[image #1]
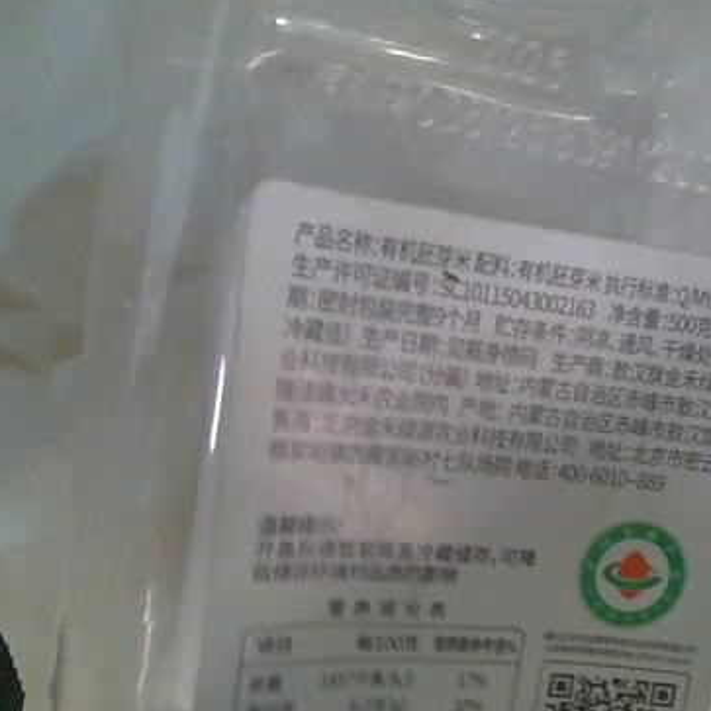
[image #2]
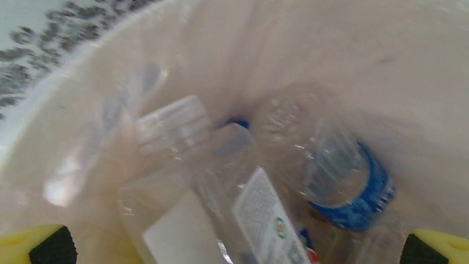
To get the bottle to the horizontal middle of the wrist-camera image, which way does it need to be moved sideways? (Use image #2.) left
